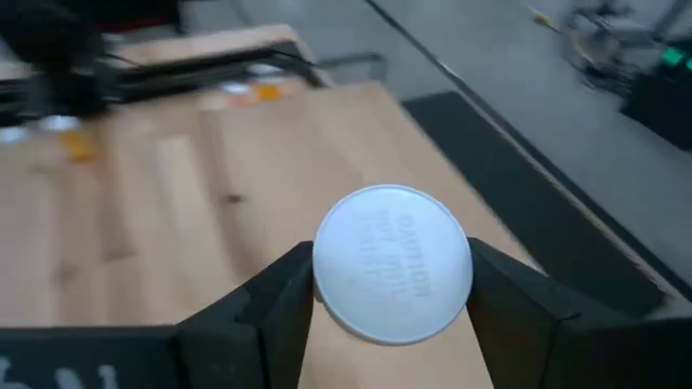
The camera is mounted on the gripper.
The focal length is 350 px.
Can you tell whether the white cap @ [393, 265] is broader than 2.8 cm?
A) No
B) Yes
B)
